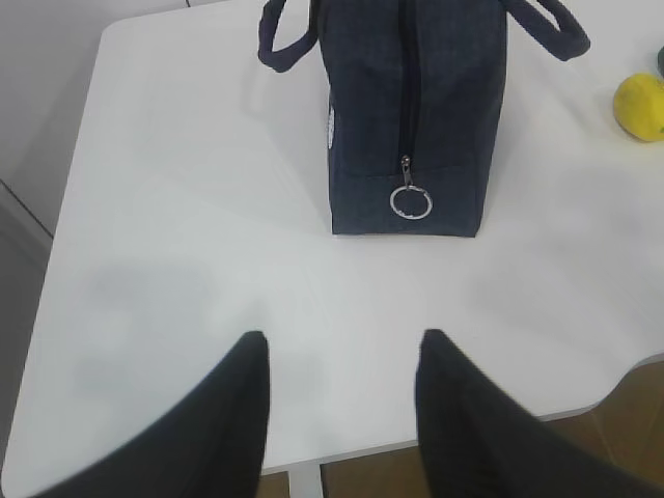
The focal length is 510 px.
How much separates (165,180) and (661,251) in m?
0.417

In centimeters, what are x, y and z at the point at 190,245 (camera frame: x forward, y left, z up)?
(43.4, 12.0, -1.1)

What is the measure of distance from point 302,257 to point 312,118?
165 mm

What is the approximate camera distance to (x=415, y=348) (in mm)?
357

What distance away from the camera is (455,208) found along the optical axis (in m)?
0.368

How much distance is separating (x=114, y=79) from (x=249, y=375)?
56.9 cm

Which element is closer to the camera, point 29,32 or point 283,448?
point 283,448

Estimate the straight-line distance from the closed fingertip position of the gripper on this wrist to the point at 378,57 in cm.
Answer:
21.7

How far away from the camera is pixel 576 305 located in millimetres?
362

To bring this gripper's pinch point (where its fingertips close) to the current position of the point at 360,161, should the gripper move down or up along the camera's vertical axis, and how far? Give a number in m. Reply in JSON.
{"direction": "up", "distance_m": 0.079}

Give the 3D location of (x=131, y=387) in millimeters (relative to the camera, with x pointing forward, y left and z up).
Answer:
(367, 143, -111)

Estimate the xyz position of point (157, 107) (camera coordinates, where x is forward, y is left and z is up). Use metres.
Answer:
(0.543, 0.185, 0.132)

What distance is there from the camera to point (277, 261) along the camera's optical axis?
0.413m

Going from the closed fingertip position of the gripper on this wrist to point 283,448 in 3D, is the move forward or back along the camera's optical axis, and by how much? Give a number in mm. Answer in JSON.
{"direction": "forward", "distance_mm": 208}

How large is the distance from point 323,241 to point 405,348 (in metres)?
0.113

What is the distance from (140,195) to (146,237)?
51 mm

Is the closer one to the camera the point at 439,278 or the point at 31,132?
the point at 439,278

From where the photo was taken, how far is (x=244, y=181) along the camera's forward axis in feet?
1.540

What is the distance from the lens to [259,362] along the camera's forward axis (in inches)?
4.12

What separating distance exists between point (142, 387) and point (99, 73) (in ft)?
1.279

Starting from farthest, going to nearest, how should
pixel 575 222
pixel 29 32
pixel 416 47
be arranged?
pixel 29 32 → pixel 575 222 → pixel 416 47

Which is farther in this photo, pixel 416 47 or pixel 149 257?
pixel 149 257

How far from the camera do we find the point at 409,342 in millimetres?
360

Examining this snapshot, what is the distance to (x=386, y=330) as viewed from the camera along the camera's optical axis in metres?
0.368

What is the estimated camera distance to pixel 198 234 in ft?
1.440

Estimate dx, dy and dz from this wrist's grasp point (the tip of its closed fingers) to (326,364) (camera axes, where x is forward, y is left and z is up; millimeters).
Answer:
(237, 6, -61)

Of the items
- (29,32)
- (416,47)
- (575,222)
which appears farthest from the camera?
(29,32)
